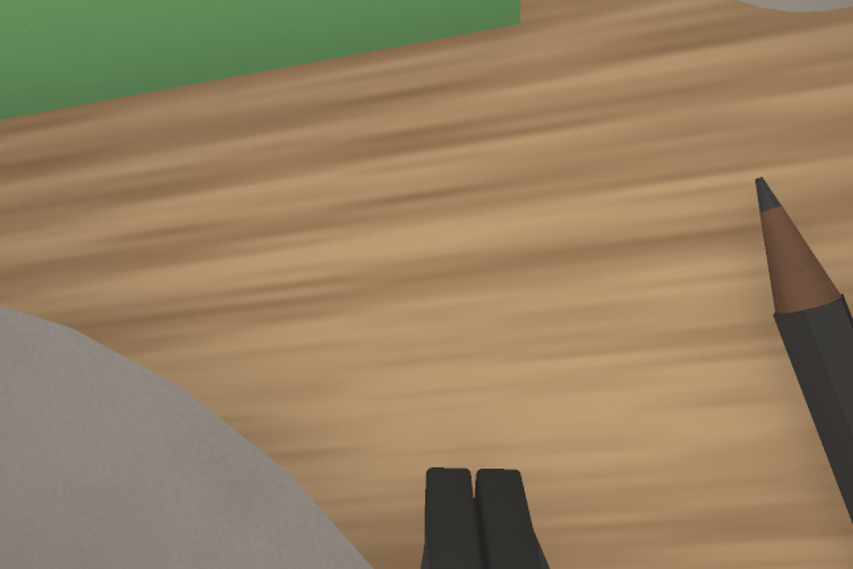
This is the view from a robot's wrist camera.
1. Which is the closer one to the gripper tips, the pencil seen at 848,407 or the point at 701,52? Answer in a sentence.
Weighing the pencil seen at 848,407 against the point at 701,52, the one closer to the hand is the pencil seen at 848,407.
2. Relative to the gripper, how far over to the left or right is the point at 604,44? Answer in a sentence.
To line the gripper up with the point at 604,44, it needs to move 2.2 centimetres to the right.
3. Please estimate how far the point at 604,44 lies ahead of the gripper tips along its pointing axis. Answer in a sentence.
Counting only the direction the gripper points, the point at 604,44 is ahead of the jaw tips by 3.3 centimetres.
